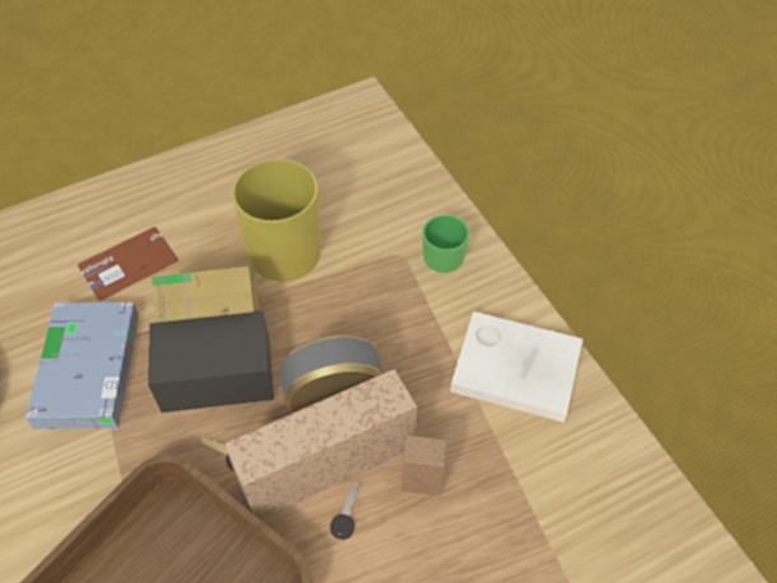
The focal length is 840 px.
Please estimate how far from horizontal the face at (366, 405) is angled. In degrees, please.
0°.
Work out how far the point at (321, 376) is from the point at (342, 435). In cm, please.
5.2 cm.
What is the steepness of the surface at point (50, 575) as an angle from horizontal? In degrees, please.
90°.
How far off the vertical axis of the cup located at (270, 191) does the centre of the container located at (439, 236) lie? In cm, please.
15.6 cm.
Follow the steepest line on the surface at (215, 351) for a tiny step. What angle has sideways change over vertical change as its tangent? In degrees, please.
90°.
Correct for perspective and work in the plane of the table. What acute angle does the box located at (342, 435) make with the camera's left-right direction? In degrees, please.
27°.
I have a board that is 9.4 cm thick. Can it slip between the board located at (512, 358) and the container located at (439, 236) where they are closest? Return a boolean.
False
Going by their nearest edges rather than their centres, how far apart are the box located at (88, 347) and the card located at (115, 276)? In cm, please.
1.8 cm.
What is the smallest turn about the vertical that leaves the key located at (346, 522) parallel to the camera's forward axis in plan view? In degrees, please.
16°.
